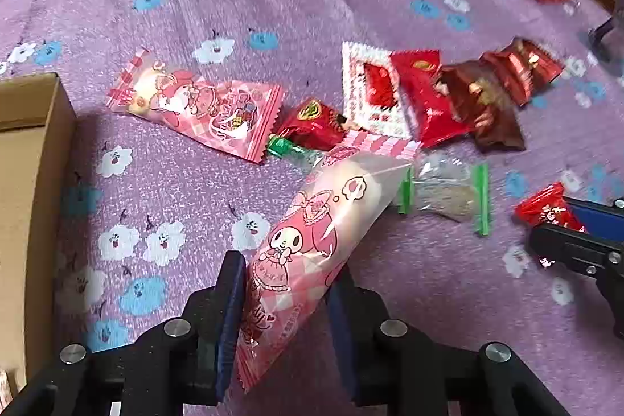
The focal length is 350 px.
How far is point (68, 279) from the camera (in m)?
0.14
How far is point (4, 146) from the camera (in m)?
0.16
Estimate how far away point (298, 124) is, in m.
0.17
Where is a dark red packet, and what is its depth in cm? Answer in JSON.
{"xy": [481, 104], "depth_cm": 18.2}
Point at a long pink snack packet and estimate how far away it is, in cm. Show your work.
Pixel: (355, 181)
Edge pixels: (273, 226), (338, 271)
Size in the image = sqrt((338 - 273)^2 + (271 - 226)^2) = 79 px
Actual size: about 2.6 cm
Distance = focal length * actual size / size in the image = 350 * 2.6 / 79 = 11.5 cm
